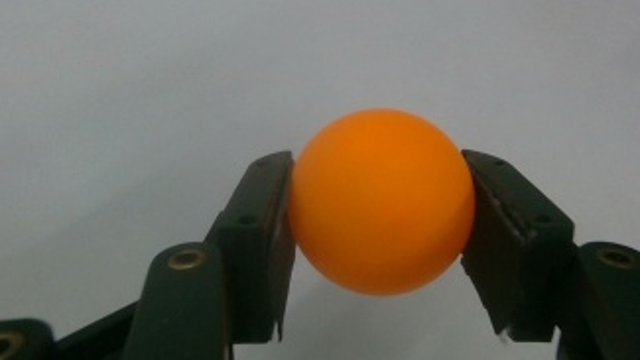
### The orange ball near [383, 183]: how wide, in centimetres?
3.5cm

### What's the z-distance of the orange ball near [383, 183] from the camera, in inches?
2.7in

